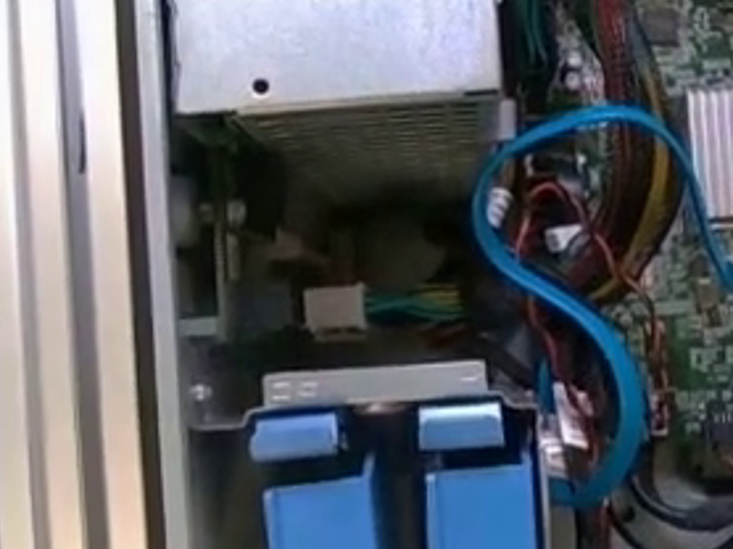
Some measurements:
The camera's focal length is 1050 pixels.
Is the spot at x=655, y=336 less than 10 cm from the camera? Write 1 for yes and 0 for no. 0
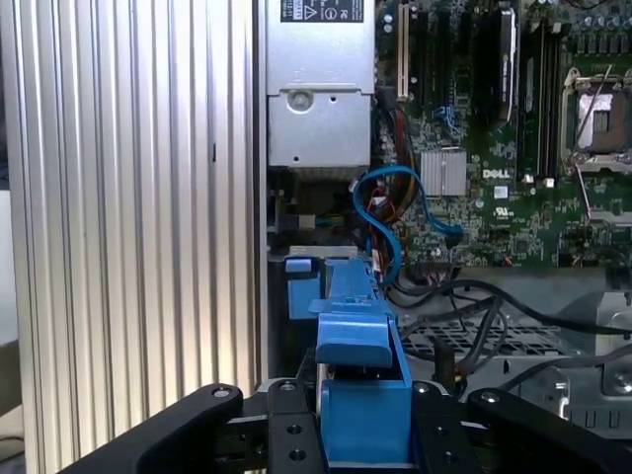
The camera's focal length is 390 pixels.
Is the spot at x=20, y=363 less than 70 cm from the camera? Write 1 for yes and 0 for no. 1
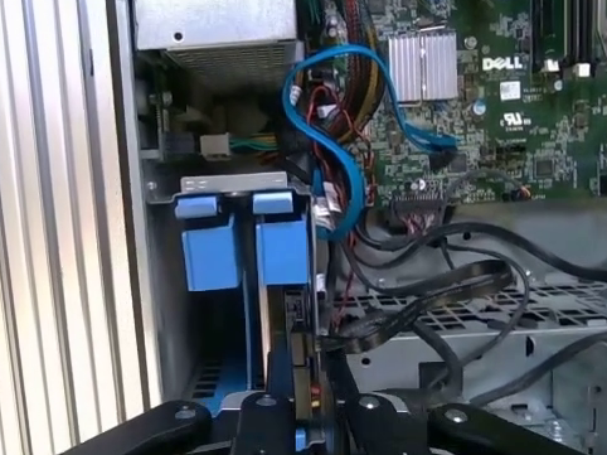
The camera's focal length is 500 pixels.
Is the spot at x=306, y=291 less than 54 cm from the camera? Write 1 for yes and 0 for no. 1
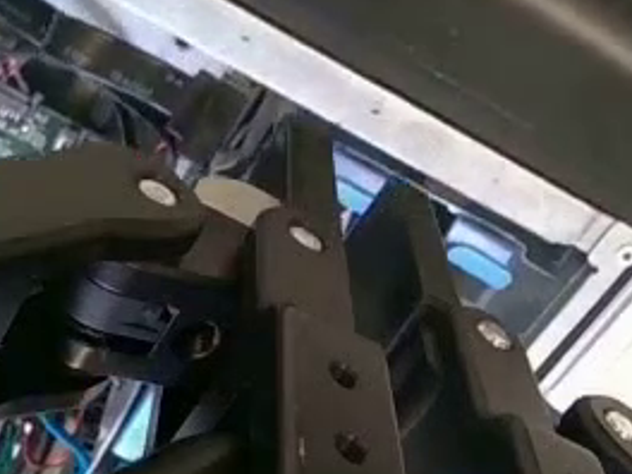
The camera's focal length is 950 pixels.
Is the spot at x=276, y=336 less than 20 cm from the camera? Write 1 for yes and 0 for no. 1
